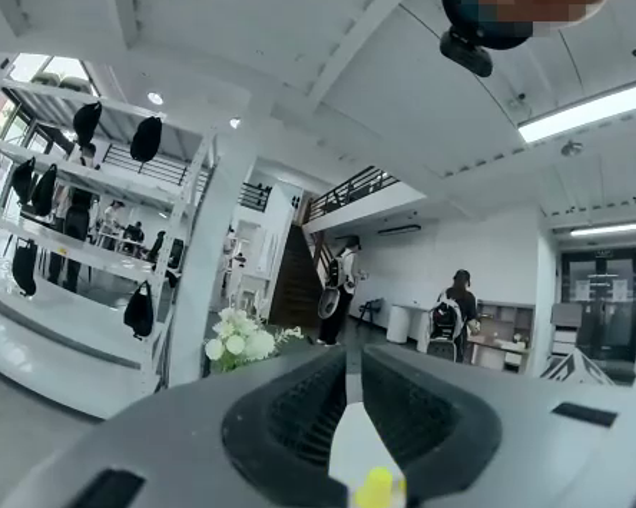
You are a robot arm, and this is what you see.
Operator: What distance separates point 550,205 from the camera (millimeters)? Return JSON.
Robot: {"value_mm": 2144}
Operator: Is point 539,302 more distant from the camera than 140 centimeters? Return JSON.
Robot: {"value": true}
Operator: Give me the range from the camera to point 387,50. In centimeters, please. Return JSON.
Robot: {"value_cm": 115.1}
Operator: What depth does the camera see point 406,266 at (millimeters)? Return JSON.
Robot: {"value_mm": 4087}
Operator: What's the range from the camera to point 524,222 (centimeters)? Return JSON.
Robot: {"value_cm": 232.3}
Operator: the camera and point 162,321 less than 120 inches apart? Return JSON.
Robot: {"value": true}
